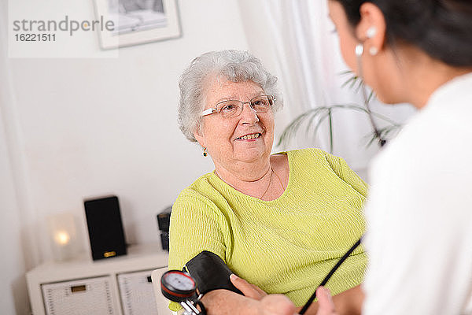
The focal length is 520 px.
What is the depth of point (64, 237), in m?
3.057
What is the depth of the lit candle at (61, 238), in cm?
303.5
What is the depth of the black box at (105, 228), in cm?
284.0
